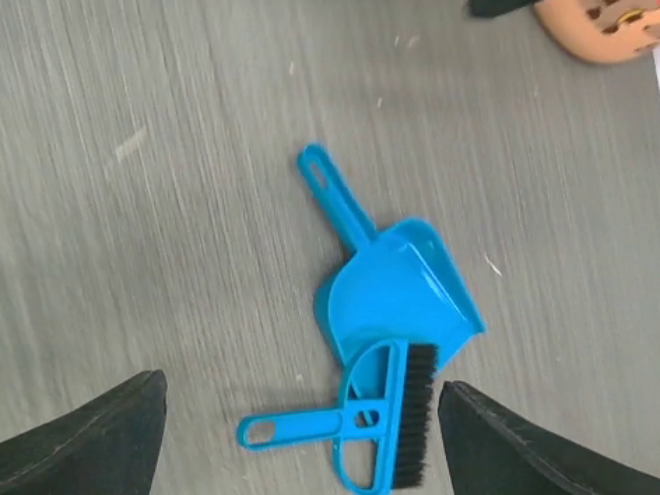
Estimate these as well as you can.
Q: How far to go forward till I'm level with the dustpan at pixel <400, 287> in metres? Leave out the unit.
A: 0.185
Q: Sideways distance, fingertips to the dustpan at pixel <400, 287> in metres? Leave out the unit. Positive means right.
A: +0.065
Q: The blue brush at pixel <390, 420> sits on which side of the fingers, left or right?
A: right
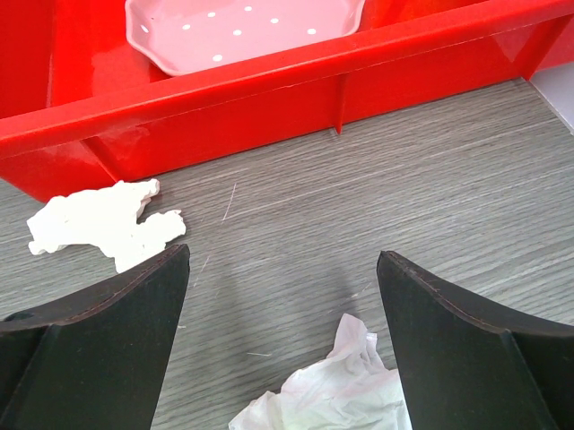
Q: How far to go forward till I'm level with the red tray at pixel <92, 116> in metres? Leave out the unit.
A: 0.055
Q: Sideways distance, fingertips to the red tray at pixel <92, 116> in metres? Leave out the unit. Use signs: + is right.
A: -0.087
